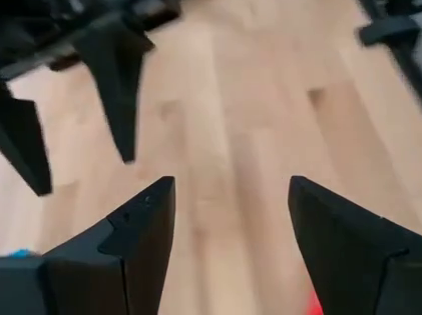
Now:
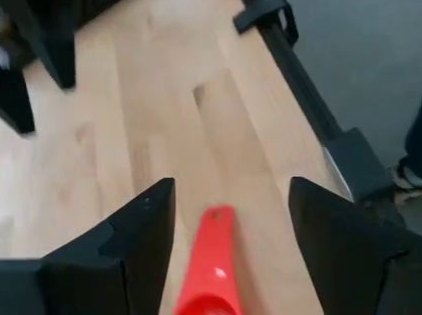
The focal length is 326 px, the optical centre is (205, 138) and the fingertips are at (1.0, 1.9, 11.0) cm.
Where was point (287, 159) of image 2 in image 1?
out of view
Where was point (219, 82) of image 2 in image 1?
[339, 90]
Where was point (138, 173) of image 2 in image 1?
[239, 163]
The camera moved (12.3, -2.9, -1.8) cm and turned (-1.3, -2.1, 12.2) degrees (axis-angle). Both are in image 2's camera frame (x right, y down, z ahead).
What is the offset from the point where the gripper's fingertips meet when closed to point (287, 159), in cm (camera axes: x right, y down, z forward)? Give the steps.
Same point in image 1: out of view, so can't triangulate
Depth by eye: about 27.7 cm
Right of the camera = (x - centre x) * depth / focal length = (287 - 205) * 27.7 / 326 = 7.0 cm
Down from the camera = (y - centre y) * depth / focal length = (159 - 138) * 27.7 / 326 = 1.8 cm
From the fingertips = (right, down, depth) - fingertips = (7.0, 1.8, 27.7) - (1.0, 1.9, 11.0) = (6.0, -0.1, 16.7) cm
Would the fingertips close on that exact spot? no
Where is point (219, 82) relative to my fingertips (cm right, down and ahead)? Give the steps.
Same point in image 1: (339, 90)
Lens distortion: small
Without the rotation = (339, 90) rotated by (1.3, 2.1, -12.2) degrees = (339, 53)
Parallax in x = 339 - 219 = 120 px
Pixels from centre = 339 - 205 = 134 px
Depth = (focal length * move right - pixels from centre * move ahead) / parallax = (326 * 12.3 - 134 * (-1.8)) / 120 = (4009.8 - (-241.2)) / 120 = 4251 / 120 = 35.4 cm
Right of the camera = (x - centre x) * depth / focal length = (219 - 205) * 35.4 / 326 = 1.5 cm
Down from the camera = (y - centre y) * depth / focal length = (82 - 138) * 35.4 / 326 = -6.1 cm
From the fingertips = (right, down, depth) - fingertips = (1.5, -6.1, 35.4) - (1.0, 1.9, 11.0) = (0.5, -8.0, 24.4) cm
Would the fingertips close on that exact spot? no
